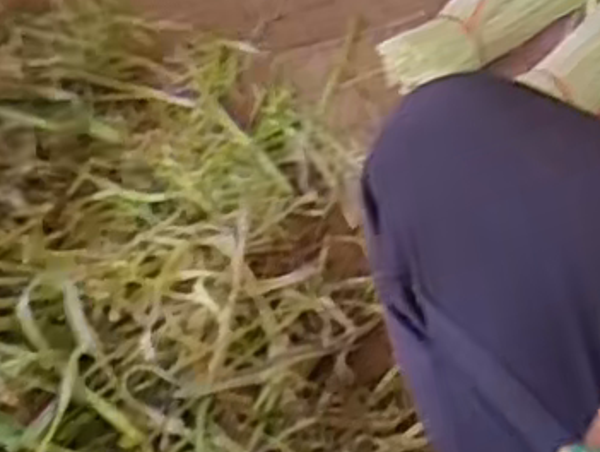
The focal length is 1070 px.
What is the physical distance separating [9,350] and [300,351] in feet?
0.720

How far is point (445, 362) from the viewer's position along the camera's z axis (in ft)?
1.674

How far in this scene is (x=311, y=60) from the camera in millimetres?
1148

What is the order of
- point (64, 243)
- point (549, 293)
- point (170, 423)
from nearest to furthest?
point (549, 293), point (170, 423), point (64, 243)

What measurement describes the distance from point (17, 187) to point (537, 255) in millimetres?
638

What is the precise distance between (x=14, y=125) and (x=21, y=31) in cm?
21.5

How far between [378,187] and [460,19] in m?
0.606

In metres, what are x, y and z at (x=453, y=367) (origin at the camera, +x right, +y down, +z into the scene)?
(0.073, 0.067, 0.508)

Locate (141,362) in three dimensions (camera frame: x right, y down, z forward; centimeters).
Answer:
(-12.0, 10.3, 83.5)

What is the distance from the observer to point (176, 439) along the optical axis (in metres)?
0.774

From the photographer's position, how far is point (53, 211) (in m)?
0.993

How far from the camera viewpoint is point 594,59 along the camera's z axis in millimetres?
1016

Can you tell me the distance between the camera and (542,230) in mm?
471

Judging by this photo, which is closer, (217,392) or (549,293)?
(549,293)

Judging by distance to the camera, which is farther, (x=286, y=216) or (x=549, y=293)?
(x=286, y=216)

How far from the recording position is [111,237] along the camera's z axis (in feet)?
3.227

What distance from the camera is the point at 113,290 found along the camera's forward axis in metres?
0.909

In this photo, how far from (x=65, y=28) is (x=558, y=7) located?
21.27 inches

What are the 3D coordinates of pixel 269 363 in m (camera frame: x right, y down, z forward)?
(-0.023, 0.108, 0.852)

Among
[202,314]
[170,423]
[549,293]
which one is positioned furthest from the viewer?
[202,314]

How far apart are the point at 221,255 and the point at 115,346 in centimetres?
14.9

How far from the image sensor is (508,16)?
1090 mm
